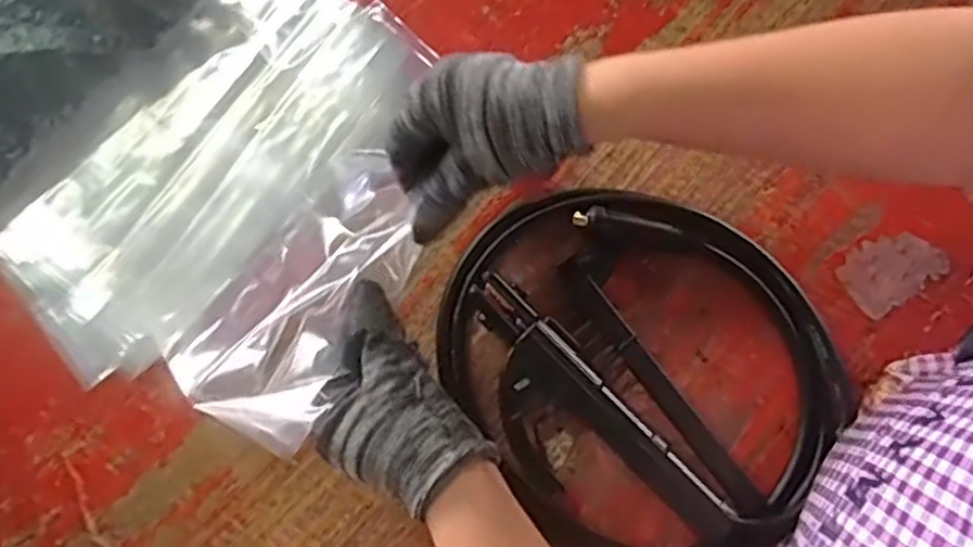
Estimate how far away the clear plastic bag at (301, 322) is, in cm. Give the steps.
Edge pixels: (395, 178), (193, 409)
True span: about 17.3 cm
Span in the image = sqrt((395 - 193)^2 + (409 - 178)^2) = 307 px
Focal length: about 740 px
Depth = focal length * true span / span in the image = 740 * 17.3 / 307 = 41.7 cm
